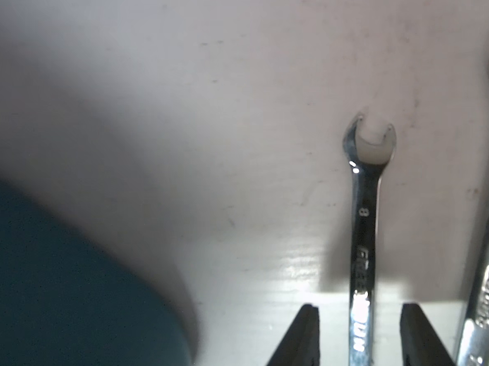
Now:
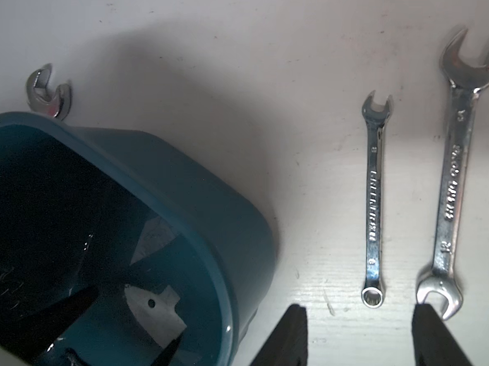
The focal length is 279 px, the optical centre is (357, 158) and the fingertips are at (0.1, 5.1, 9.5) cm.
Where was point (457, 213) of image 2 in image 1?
out of view
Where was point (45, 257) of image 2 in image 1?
out of view
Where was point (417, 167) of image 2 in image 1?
[435, 237]
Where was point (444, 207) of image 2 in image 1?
[478, 305]
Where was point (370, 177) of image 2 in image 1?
[358, 256]
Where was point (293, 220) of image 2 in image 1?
[229, 307]
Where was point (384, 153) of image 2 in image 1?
[381, 215]
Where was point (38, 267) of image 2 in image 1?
out of view
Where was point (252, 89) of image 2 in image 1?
[140, 94]
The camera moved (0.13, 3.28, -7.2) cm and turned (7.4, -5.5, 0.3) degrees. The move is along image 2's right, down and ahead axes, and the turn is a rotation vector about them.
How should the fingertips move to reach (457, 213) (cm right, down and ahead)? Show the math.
Match in image 1: out of view, so can't triangulate
Depth by eye: about 15.8 cm
Right of the camera: about 5.7 cm
Down from the camera: about 2.9 cm
From the fingertips = (right, down, depth) - fingertips = (5.7, 2.9, 15.8) - (0.1, 5.1, 9.5) = (5.6, -2.2, 6.3) cm
Between the fingers? no
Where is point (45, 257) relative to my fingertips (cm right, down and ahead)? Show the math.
Match in image 1: out of view, so can't triangulate
Depth by eye: about 18.9 cm
Right of the camera: about -21.3 cm
Down from the camera: about 6.3 cm
From the fingertips = (right, down, depth) - fingertips = (-21.3, 6.3, 18.9) - (0.1, 5.1, 9.5) = (-21.4, 1.2, 9.4) cm
Between the fingers? no
